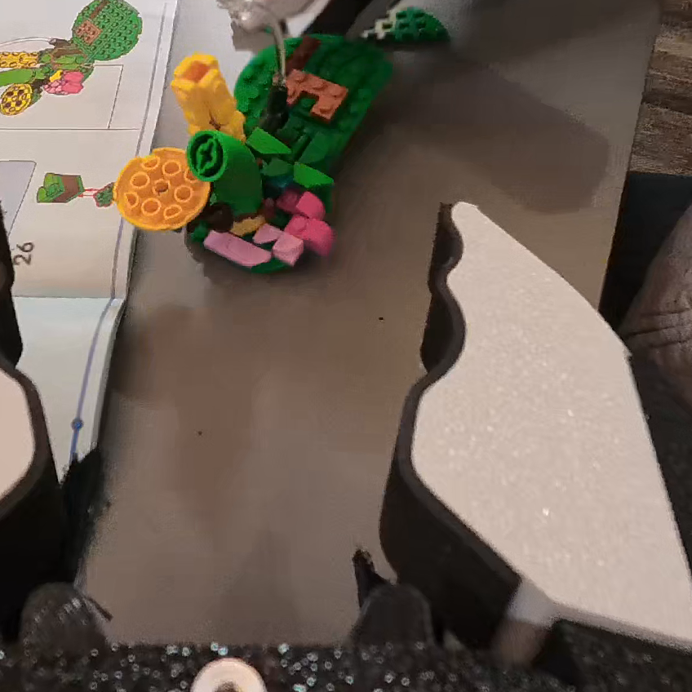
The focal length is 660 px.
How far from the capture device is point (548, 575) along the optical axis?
71 millimetres

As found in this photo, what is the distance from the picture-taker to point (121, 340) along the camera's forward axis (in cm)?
20.8

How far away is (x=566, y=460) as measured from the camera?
0.082 metres

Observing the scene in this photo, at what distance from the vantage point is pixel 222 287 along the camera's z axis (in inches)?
8.80

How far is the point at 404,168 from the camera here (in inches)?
10.31

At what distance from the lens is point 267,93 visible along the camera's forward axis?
240 mm

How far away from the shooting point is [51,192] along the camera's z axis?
0.228 metres

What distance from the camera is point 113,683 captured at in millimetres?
53
